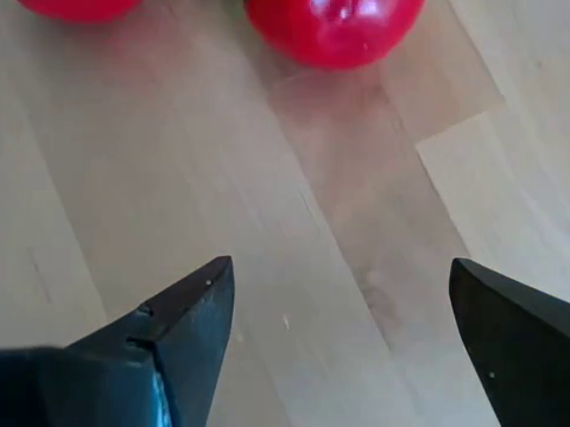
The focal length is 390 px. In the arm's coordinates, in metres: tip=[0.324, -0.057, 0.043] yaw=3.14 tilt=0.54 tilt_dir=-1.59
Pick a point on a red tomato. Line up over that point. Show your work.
Red tomato: pixel (336, 33)
Spot straight below the gripper: (336, 281)
Offset right in the image: about -0.002 m
Offset up in the image: about 0.081 m
Image right, in the arm's axes = (cos(yaw), sin(yaw)) = (cos(3.14), sin(3.14)) = (-1.000, 0.002)
Image up, in the arm's axes = (-sin(yaw), cos(yaw)) = (-0.002, -1.000)
Move = offset right * image right + offset up * image up = -0.002 * (-1.000, 0.002) + 0.081 * (-0.002, -1.000) = (0.002, -0.081) m
New position = tip + move = (0.324, -0.057) + (0.002, -0.081) = (0.326, -0.138) m
Distance to move = sqrt(0.002^2 + (-0.081)^2) = 0.081 m
Lined up already (within 0.02 m)? 0.081 >= 0.02, so no
